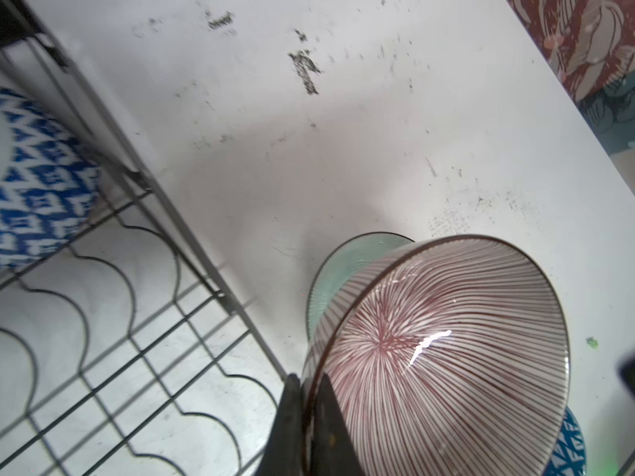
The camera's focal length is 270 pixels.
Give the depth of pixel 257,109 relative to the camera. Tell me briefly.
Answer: 25.1 centimetres from the camera.
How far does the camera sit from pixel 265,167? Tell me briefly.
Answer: I'd estimate 24.4 centimetres.
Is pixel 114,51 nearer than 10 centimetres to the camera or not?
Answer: no
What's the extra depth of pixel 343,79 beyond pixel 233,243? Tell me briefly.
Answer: Pixel 343,79 sits 4.8 centimetres further back.
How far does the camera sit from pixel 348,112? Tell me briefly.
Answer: About 27.1 centimetres.
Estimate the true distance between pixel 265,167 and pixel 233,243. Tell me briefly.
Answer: It's about 7.1 centimetres.
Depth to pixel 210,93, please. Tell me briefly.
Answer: Depth: 24.3 centimetres.
